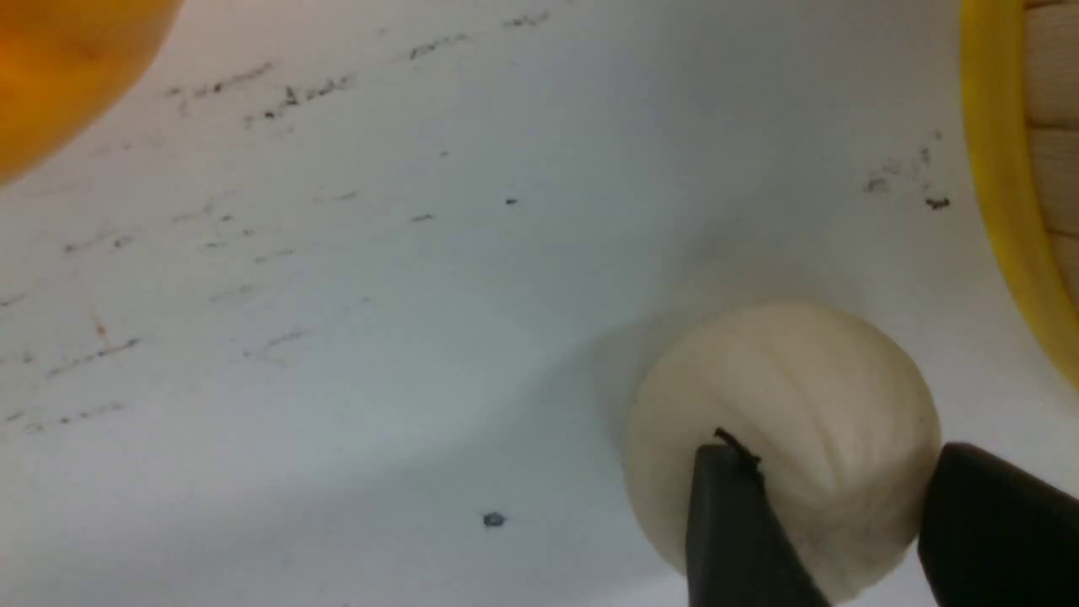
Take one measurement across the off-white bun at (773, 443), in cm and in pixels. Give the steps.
True size ≈ 4.8 cm
Opposite edges: (631, 415), (930, 475)
Apparent size = √((930 − 631)² + (475 − 415)²) = 305 px
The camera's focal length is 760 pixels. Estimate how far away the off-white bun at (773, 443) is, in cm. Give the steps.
Depth = focal length × true size / apparent size = 760 × 4.8 / 305 = 12.0 cm
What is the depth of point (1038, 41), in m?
0.122
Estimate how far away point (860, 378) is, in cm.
11.8
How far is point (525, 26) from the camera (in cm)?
13.3
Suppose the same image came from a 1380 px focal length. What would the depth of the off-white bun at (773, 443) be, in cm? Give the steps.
Depth = focal length × true size / apparent size = 1380 × 4.8 / 305 = 21.7 cm
